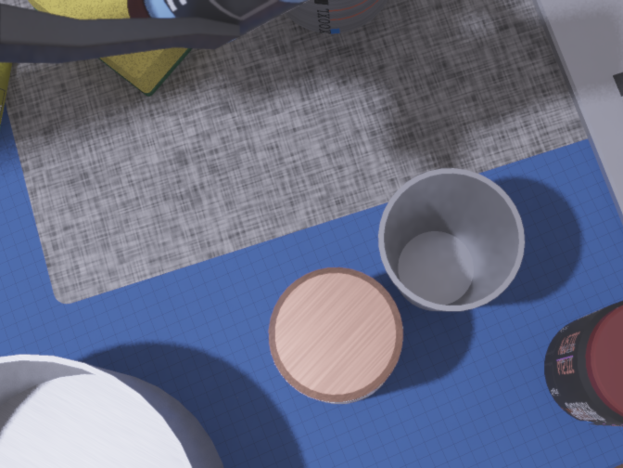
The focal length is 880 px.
Tell me the distance from the camera to the cup seen at 451,240. Measure in cm. Format: JSON
Answer:
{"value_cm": 60}
Report the depth value at the can seen at 336,335. Measure in cm. Format: JSON
Answer:
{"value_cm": 48}
What's the depth of pixel 105,52 in this frame? Measure in cm. Format: JSON
Answer:
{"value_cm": 29}
From where this photo was taken, how far away is pixel 37,444? Measure in cm. Format: JSON
Answer:
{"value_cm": 58}
please estimate depth for pixel 117,19
Measure in cm. Format: JSON
Answer:
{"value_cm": 28}
how far away is pixel 90,263 from the camera in this shot
Measure in cm. Format: JSON
Answer:
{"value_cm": 61}
distance camera pixel 275,288
Measure in cm. Format: JSON
Answer:
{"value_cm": 60}
